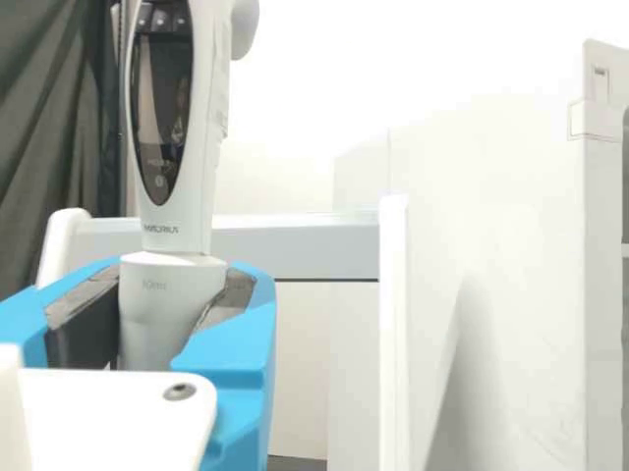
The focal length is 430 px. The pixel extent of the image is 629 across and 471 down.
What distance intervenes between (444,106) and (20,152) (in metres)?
1.059

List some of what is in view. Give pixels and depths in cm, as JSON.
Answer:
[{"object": "pipette", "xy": [177, 235], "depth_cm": 11.5}]

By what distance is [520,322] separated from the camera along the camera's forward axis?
0.914 feet

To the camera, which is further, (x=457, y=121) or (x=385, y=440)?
(x=457, y=121)

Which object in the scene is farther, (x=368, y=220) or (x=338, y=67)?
(x=338, y=67)

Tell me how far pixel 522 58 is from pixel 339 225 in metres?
0.164

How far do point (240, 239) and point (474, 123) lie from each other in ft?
0.646

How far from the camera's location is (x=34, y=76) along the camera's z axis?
3.492ft

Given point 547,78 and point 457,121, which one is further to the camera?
point 457,121

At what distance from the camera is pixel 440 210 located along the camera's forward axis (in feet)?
1.171

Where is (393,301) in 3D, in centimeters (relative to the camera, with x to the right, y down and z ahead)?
(5.0, 4.4, 28.3)

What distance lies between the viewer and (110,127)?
1.173 metres

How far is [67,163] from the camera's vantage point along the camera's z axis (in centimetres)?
111.5

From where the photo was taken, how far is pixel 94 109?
45.80 inches

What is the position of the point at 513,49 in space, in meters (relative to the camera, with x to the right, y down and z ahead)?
(0.132, -0.126, 0.293)

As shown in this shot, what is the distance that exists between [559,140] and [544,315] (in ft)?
0.347

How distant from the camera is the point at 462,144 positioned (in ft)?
1.098

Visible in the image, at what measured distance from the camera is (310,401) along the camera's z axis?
99.8 centimetres
